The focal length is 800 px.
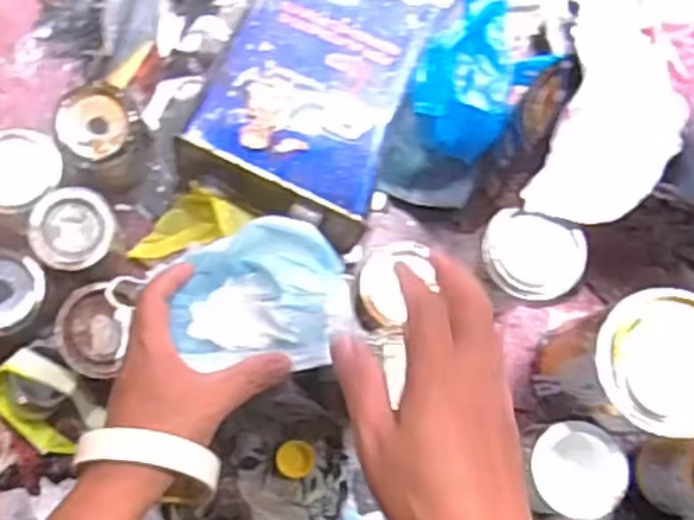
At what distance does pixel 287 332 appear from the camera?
0.52 meters

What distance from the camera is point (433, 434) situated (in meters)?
0.39

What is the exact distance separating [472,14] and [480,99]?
6.3cm

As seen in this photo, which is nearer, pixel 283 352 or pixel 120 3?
pixel 283 352

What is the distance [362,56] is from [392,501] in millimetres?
368

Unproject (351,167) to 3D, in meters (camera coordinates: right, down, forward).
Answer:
(0.000, -0.068, 0.616)

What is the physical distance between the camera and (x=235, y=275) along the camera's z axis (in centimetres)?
55.3

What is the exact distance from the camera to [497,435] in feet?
1.33

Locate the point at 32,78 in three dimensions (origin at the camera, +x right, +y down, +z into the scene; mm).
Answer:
(-290, -165, 722)

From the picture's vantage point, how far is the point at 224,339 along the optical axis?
0.52 metres

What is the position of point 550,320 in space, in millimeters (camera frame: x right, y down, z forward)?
(178, 56, 742)

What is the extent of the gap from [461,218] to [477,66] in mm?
145

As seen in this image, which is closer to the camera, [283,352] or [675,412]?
[283,352]

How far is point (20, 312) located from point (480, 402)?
0.39 m

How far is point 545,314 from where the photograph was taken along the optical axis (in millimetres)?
742

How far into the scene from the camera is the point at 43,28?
0.74m

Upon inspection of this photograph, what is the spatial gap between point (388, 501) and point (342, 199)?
27.9cm

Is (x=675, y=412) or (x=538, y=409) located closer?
(x=675, y=412)

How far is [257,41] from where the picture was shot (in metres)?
0.63

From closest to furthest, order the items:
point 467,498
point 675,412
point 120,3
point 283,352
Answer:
1. point 467,498
2. point 283,352
3. point 675,412
4. point 120,3

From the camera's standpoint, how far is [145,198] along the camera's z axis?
2.316ft

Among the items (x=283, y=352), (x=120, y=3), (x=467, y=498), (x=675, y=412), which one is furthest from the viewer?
(x=120, y=3)

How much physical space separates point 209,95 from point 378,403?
319mm
